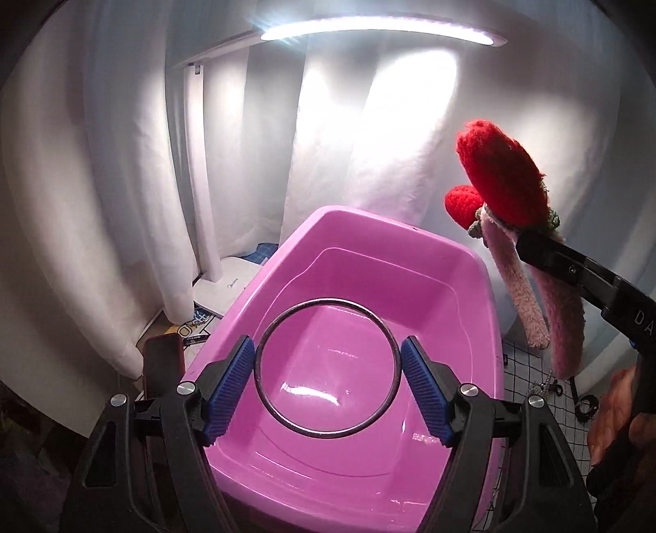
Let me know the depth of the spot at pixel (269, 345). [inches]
About 11.3 in.

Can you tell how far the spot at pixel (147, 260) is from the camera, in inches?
About 13.1 in.

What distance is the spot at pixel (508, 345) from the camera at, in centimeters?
About 42.6 cm.

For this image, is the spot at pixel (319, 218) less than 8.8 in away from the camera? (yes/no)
No.

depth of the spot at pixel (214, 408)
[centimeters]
About 6.8 cm.

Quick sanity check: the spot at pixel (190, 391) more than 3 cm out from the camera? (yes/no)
Yes.

